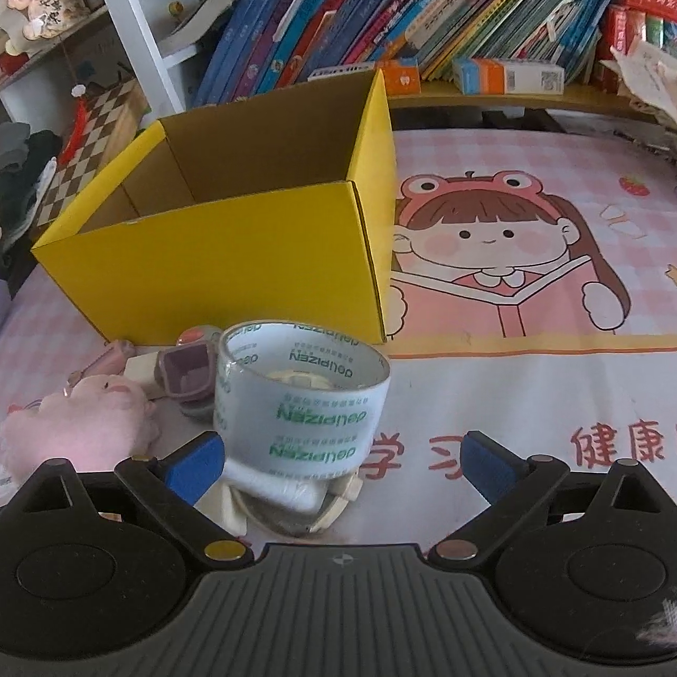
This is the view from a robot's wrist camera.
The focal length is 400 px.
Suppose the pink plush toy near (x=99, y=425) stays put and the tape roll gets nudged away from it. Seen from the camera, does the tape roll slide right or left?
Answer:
right
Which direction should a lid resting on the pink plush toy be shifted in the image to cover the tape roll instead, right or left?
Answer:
right
